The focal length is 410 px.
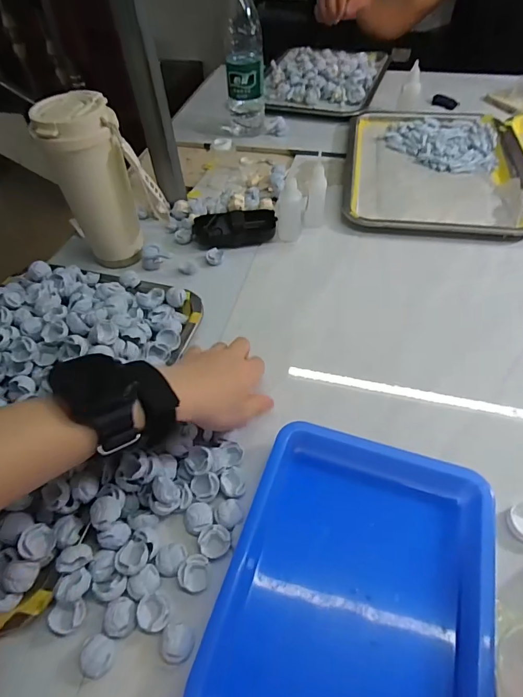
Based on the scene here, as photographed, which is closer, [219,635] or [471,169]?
[219,635]

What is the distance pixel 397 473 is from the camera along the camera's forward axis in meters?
0.345

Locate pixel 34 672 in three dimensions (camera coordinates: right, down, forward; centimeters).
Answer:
(-15.2, 21.7, 27.7)

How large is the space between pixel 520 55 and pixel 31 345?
3.928ft

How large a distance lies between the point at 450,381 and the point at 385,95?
0.687 m

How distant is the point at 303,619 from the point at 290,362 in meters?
0.222

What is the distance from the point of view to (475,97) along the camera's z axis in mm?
811

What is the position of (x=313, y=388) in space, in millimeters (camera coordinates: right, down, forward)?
(52, 40, 409)

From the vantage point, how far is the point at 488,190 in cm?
62.3

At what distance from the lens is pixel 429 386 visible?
0.413m

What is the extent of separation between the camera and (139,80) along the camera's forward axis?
0.491m

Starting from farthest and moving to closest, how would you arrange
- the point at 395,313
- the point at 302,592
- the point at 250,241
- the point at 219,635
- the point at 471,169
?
1. the point at 471,169
2. the point at 250,241
3. the point at 395,313
4. the point at 302,592
5. the point at 219,635

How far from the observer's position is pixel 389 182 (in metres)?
0.640

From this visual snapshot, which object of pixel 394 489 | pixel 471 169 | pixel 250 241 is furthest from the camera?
pixel 471 169

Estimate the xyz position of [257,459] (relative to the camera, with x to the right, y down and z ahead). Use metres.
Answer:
(-0.004, 0.098, 0.363)

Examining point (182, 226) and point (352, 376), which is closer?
point (352, 376)

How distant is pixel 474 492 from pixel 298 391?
170 millimetres

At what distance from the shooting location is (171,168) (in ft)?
1.898

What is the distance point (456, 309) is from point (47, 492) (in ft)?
1.467

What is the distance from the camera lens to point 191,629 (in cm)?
28.4

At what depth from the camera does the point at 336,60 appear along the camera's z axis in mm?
851

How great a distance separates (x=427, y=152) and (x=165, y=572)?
705mm

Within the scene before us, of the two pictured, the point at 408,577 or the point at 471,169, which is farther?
the point at 471,169
